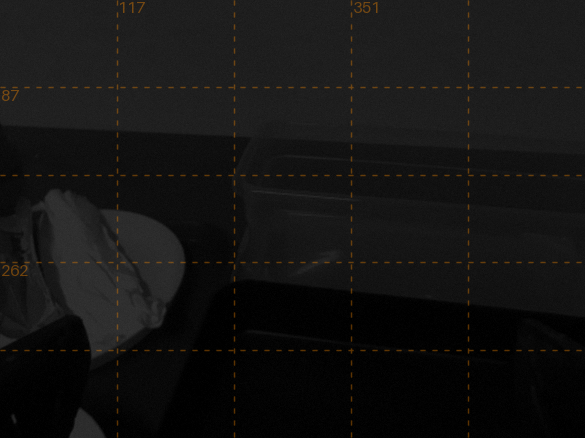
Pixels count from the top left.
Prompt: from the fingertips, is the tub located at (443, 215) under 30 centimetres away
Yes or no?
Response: Yes

